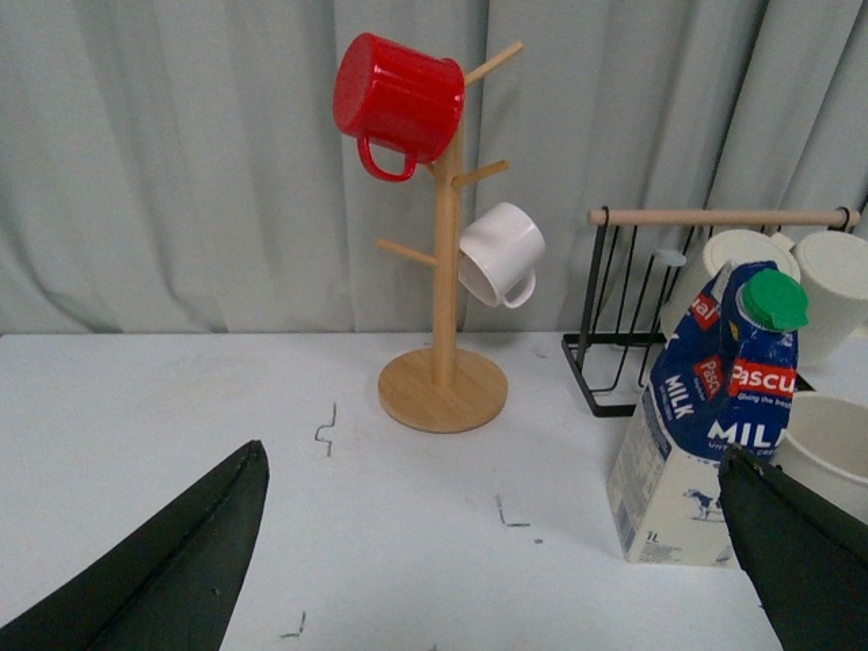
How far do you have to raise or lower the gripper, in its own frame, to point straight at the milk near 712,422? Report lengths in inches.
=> down by 4.6 inches
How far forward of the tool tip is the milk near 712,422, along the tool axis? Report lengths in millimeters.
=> about 148 millimeters
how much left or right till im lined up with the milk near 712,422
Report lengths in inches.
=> right by 5.5 inches
